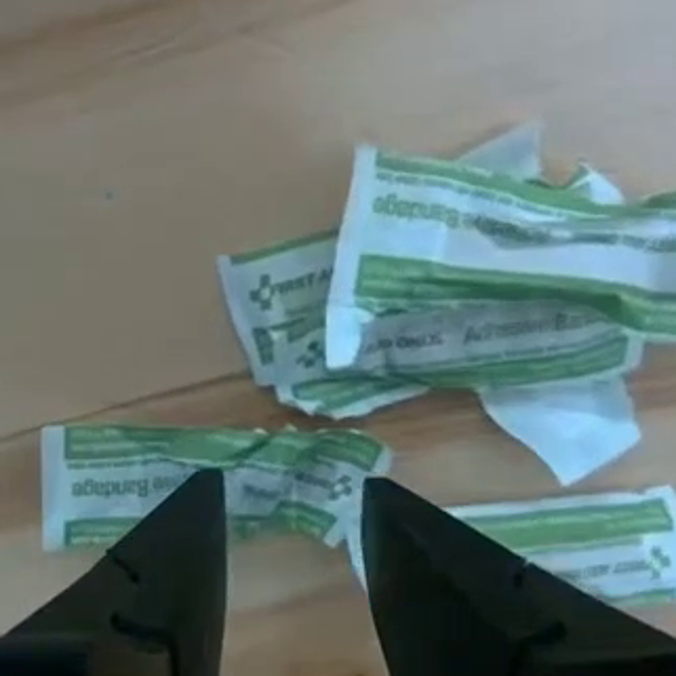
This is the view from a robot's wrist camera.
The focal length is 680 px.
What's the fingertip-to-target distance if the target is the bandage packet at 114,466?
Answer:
approx. 1.2 in
